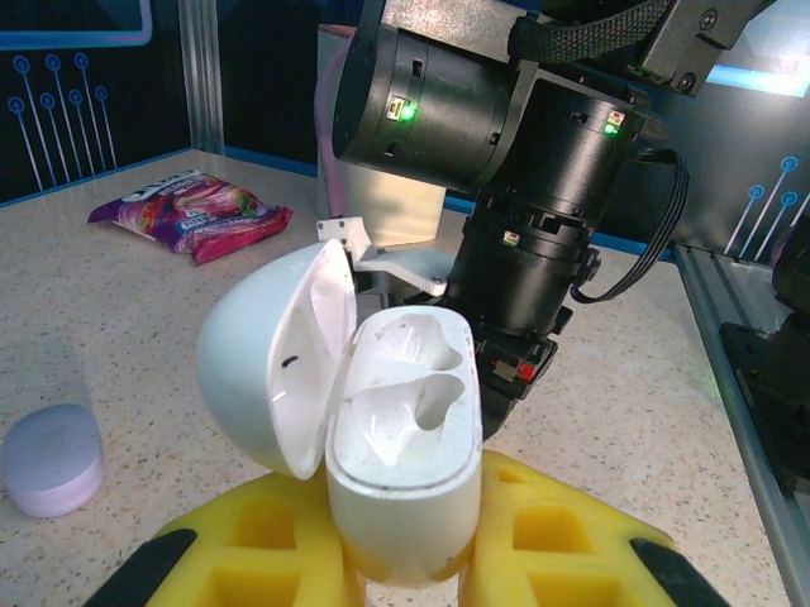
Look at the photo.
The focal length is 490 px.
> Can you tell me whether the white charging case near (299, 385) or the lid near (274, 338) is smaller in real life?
The lid
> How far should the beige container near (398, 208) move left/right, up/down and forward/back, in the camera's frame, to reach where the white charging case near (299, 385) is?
Left by 0.7 cm; down by 11.1 cm; back by 45.5 cm
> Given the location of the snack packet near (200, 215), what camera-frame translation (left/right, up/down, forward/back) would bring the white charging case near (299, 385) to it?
Left by 18.3 cm; up by 9.5 cm; forward by 40.8 cm
